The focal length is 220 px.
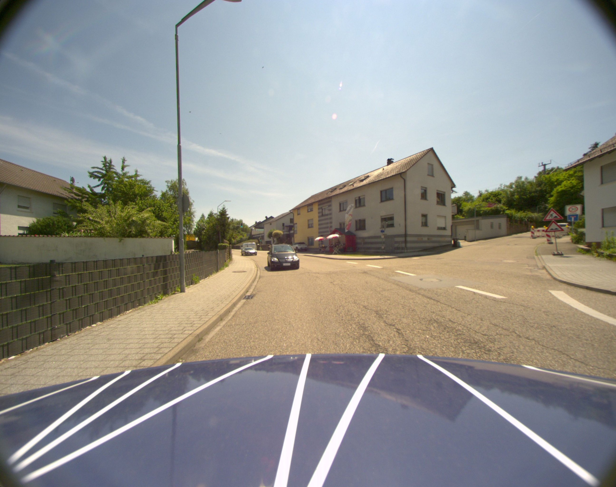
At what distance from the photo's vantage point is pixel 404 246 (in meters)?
21.0

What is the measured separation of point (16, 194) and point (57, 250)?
12761mm

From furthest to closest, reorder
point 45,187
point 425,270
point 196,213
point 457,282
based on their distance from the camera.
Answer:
1. point 196,213
2. point 45,187
3. point 425,270
4. point 457,282

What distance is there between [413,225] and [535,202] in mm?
55290

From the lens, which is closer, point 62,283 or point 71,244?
point 62,283

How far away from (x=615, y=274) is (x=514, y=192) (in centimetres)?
6755

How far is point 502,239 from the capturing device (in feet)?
94.3

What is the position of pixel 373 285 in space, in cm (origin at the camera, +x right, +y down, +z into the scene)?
(241, 149, 809)

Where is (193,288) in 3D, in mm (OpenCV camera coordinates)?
(-4249, 1571, 7959)

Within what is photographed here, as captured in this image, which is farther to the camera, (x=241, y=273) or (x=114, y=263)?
(x=114, y=263)

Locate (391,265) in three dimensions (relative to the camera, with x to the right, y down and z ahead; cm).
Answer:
(515, 124, 1355)

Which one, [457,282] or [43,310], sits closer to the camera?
[43,310]

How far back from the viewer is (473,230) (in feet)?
90.4

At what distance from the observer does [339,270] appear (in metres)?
12.5

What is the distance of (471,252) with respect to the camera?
60.2 ft

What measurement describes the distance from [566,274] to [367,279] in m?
7.39

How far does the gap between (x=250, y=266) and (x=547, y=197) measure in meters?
68.7

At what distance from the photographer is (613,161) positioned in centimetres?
1305

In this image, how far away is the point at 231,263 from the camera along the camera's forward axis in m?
18.9

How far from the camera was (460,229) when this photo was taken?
32663 millimetres

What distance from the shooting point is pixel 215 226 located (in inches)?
823

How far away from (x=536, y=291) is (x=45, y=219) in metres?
35.4

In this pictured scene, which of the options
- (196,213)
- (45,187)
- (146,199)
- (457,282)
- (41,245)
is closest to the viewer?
(457,282)
